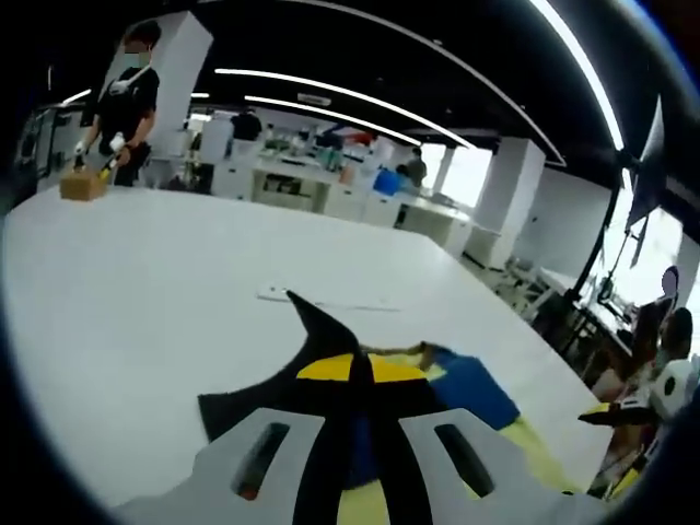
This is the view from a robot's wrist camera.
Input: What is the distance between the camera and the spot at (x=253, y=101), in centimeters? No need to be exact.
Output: Roughly 496 cm.
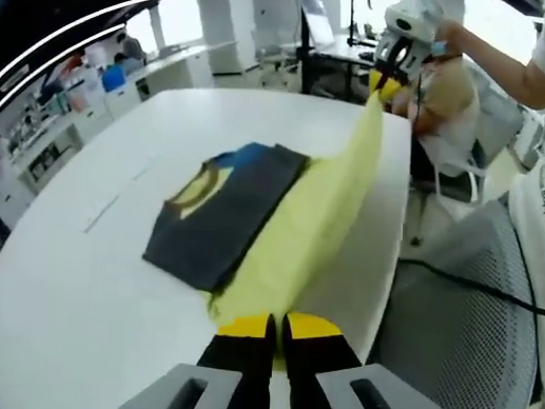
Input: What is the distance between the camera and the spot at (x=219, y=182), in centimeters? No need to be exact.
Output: Roughly 42 cm.
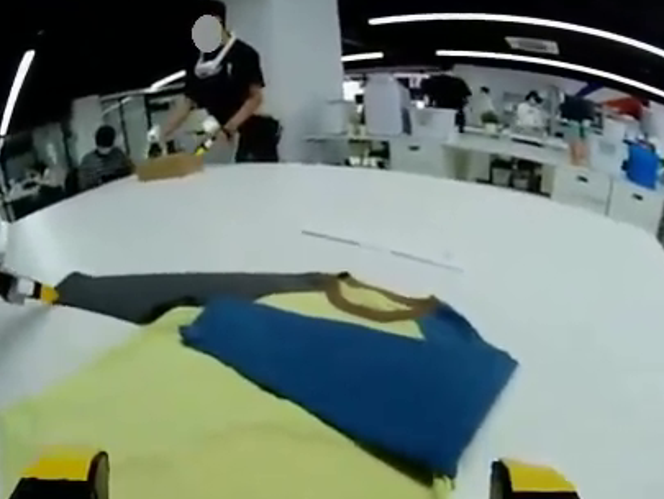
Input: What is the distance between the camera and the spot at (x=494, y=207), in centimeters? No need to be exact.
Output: Roughly 76 cm.
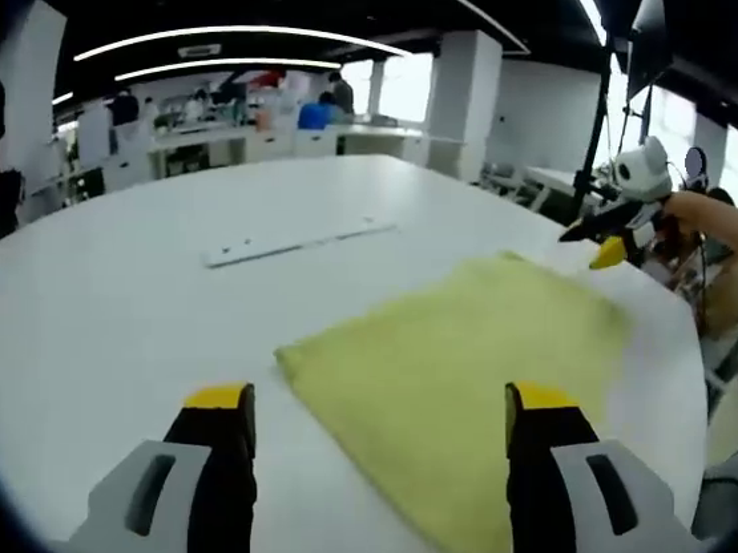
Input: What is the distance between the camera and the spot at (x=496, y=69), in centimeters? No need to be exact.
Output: Roughly 323 cm.
